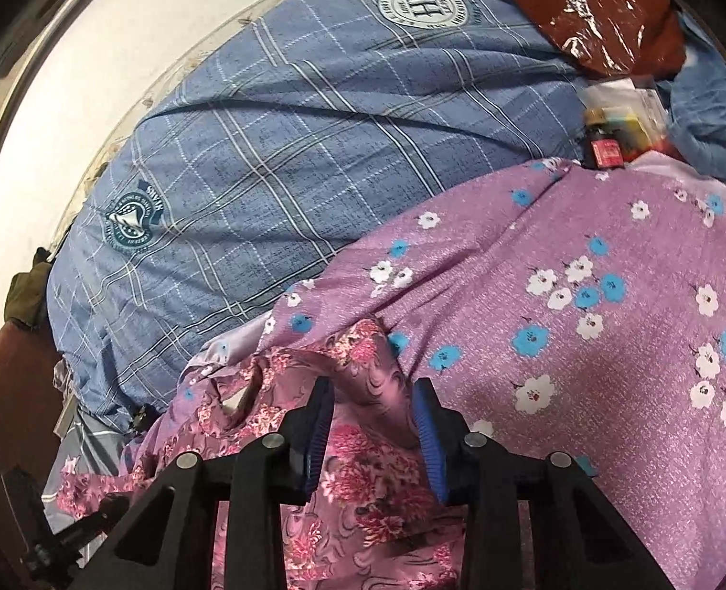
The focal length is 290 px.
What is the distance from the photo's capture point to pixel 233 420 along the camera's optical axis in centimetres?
26.3

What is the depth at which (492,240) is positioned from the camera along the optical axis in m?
0.242

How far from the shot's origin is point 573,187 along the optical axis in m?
0.248

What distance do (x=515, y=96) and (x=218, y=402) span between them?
541 mm

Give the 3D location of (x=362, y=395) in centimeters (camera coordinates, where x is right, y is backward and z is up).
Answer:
(-0.1, -20.1, -7.1)

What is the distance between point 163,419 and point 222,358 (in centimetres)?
22.5

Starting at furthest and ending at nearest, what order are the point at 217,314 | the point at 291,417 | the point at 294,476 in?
the point at 217,314, the point at 291,417, the point at 294,476

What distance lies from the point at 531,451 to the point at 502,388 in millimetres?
46

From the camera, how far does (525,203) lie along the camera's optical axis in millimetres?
250

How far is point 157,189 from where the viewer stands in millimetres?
336

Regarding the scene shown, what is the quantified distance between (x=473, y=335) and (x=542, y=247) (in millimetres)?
103

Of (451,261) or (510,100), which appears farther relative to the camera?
(510,100)

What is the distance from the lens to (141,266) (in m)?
0.363

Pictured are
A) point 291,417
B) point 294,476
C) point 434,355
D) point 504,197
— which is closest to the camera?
point 294,476

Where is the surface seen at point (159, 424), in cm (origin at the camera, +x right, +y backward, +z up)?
(-37.7, -40.5, -23.3)

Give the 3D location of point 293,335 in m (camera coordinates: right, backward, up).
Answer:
(-0.077, -0.317, -0.044)

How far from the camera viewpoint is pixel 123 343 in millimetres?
402

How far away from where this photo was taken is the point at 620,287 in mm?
147

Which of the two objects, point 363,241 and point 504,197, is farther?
point 363,241

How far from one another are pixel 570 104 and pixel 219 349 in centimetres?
59.6

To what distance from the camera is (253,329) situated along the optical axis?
0.338 m
